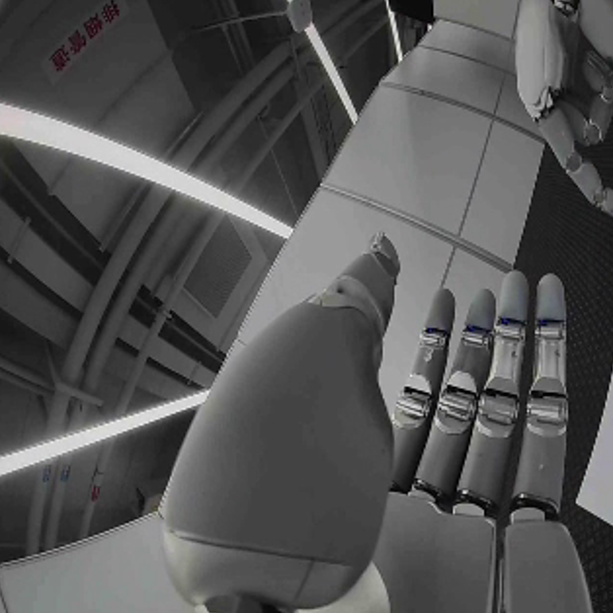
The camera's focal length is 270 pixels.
- Which is nearer to the camera, would you say: the surface at (309,161) or the surface at (176,332)?
- The surface at (176,332) is closer.
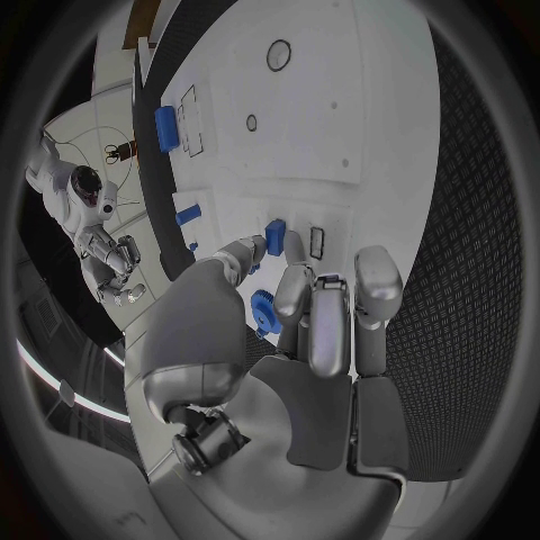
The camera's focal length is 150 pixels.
- Which is nearer to the camera, would you say: the surface at (376,215) or the blue gear near (261,309)?
- The surface at (376,215) is closer.
